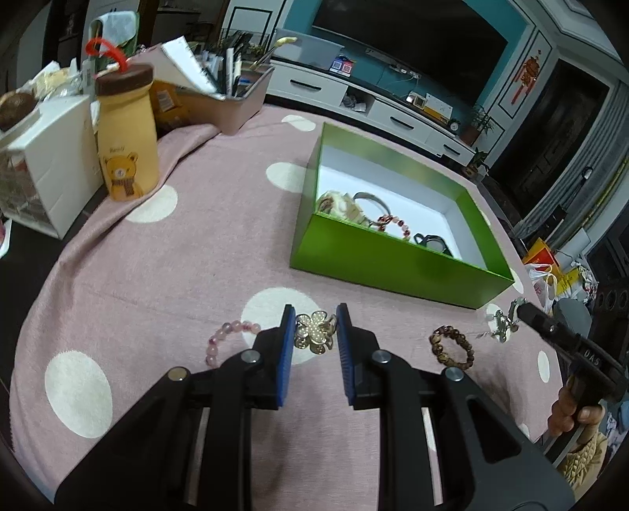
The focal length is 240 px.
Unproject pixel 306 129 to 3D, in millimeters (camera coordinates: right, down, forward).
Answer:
(-15, -238, 439)

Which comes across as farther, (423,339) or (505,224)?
(505,224)

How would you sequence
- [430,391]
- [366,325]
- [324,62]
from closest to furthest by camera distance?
[430,391], [366,325], [324,62]

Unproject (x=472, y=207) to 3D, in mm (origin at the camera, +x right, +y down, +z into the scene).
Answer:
(263, -70, 336)

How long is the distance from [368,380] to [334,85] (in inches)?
73.99

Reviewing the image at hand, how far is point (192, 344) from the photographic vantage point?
153 millimetres

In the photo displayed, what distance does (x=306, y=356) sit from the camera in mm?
178

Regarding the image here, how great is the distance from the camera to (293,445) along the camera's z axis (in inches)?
5.10

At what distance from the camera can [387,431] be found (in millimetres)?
47

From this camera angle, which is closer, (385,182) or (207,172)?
(207,172)

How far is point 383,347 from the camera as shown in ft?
0.67

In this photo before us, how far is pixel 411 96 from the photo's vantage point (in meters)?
1.75

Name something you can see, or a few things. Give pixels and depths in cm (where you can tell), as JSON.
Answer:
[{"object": "yellow bear bottle", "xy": [126, 135], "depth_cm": 15.5}, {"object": "pink bead bracelet", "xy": [222, 342]}, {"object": "green box", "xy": [397, 263], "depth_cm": 21.0}, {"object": "gold flower brooch", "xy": [315, 329], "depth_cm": 12.1}, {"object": "pendant", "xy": [501, 321]}, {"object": "brown bead bracelet", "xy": [452, 347]}]

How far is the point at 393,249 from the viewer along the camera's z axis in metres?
0.20

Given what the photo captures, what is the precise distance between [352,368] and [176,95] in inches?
14.33

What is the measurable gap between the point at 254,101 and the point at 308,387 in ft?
1.44

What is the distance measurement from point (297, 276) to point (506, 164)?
10.705 ft

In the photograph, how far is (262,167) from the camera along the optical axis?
31.2 cm
